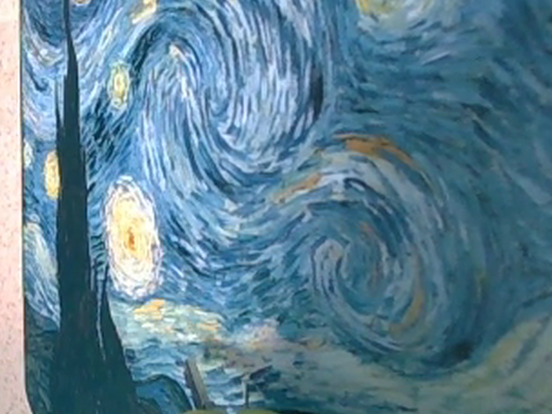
From where this photo was taken, how far away is the spot at pixel (542, 309)? Use millimeters. -> about 68mm
From where this photo was taken, how far away is the spot at pixel (244, 347)? Use millimeters. -> about 105mm
From where this photo was taken, how far away is the spot at pixel (93, 394)? Use millimeters. -> about 146mm
From where this photo was taken, how far away is the spot at pixel (100, 160)? Use millimeters. -> about 137mm
From where this photo was taken, how far away is the spot at pixel (471, 171)? Use millimeters. -> about 73mm
From where this photo was taken, how far away is the spot at pixel (91, 360)? Use millimeters. -> about 146mm
